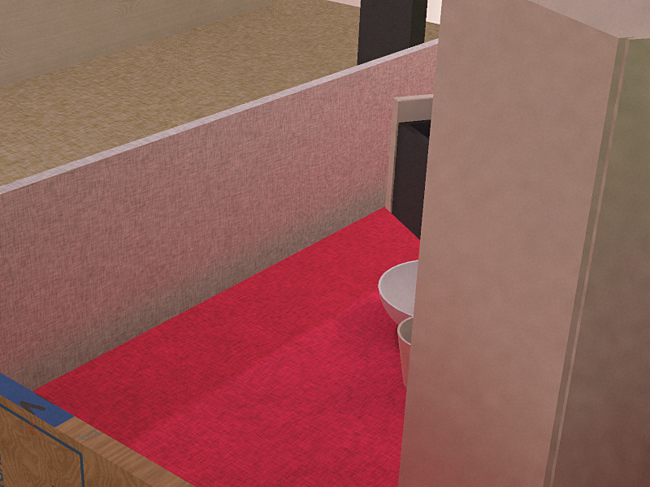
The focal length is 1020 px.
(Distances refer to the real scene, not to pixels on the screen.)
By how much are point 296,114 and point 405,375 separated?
49.8 cm

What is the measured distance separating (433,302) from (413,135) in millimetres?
170

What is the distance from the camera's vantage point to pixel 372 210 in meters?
1.883

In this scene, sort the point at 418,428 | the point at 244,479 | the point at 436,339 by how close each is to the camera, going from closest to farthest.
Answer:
the point at 436,339
the point at 418,428
the point at 244,479

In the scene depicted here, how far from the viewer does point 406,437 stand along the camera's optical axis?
108.0cm

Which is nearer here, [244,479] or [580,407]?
[580,407]

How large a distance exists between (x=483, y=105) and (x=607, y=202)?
6.42 inches

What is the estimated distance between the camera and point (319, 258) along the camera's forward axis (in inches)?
64.69

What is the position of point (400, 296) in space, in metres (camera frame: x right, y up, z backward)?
(0.109, -0.077, -1.492)

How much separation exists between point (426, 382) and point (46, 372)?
0.568m

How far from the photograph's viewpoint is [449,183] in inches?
36.12

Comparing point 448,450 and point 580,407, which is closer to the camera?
point 580,407

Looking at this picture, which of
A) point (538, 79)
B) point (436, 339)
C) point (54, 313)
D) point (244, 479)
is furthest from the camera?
point (54, 313)

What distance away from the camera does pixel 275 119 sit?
1.571 m

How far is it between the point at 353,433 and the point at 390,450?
51 mm

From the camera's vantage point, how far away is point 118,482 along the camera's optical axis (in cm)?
77.0

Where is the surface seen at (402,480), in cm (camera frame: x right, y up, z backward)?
(8.4, -25.5, -110.5)

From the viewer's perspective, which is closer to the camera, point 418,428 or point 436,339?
point 436,339

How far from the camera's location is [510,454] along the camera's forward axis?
2.878ft

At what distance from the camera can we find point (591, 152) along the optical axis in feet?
2.349

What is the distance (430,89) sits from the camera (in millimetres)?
1919

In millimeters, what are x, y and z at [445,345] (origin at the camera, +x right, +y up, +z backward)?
(114, -96, -967)

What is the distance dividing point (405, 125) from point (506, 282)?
0.257m
